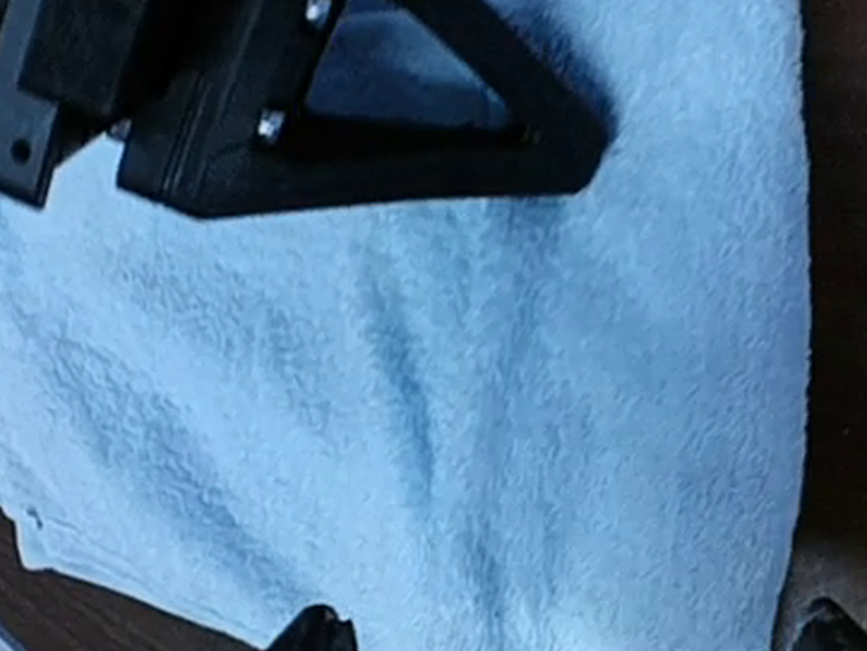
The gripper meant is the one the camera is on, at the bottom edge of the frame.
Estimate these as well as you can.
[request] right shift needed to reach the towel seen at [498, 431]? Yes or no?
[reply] No.
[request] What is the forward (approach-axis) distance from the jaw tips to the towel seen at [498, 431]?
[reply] 6.7 cm.
